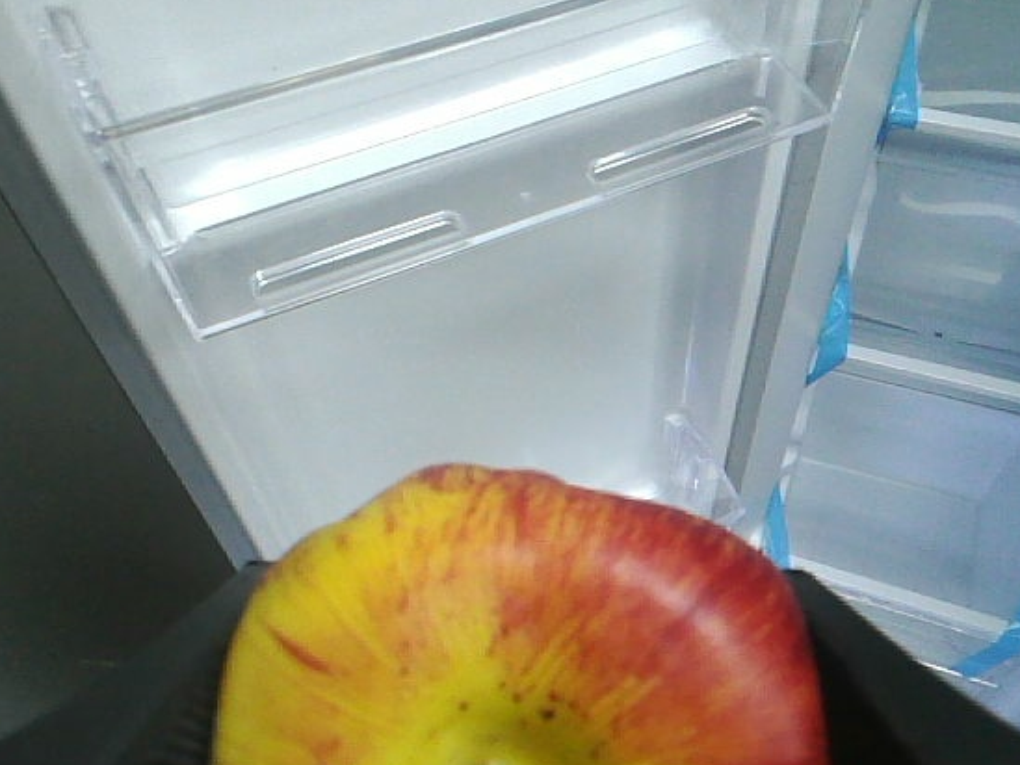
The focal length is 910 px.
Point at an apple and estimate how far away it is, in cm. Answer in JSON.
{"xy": [511, 673], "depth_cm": 8.8}
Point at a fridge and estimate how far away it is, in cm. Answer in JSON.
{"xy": [764, 260], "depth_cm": 51.5}
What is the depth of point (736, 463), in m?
0.677
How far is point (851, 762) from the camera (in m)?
0.085
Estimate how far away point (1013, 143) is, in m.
0.663
